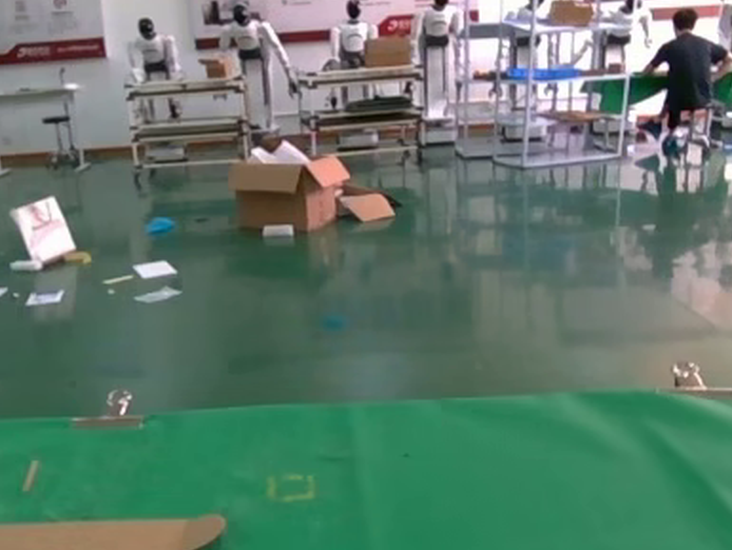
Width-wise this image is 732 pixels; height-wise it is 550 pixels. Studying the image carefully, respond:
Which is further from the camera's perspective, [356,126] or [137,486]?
[356,126]

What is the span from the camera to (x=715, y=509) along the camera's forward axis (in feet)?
1.92

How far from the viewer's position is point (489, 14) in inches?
264.94

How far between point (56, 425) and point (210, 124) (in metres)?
5.88

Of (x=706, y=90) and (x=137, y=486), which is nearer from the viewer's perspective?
(x=137, y=486)

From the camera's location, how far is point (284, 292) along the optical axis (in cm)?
364.1

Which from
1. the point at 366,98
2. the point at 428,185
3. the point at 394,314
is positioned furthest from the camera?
the point at 366,98

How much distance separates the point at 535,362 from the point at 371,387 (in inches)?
25.45

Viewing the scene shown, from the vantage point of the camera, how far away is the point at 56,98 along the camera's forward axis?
6.48m

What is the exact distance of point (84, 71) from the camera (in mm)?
6424

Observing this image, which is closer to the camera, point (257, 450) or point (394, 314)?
point (257, 450)

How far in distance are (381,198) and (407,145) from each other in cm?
247.0

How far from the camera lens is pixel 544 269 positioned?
3.91 meters

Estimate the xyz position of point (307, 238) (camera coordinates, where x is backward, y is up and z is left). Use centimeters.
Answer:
(-450.3, 21.8, 36.3)

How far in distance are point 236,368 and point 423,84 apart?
4480 millimetres

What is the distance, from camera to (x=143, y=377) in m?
2.74

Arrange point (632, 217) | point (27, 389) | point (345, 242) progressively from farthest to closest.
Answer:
point (632, 217) > point (345, 242) > point (27, 389)

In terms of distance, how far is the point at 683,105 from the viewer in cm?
609.1

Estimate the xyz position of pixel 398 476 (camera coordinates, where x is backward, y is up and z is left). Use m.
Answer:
(-0.638, -0.172, -0.026)

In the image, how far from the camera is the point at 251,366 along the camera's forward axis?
2854mm

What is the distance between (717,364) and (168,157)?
4.92m

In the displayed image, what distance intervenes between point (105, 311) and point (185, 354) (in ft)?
2.31

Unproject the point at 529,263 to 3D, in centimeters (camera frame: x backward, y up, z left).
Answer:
(-401.3, 5.9, -84.7)
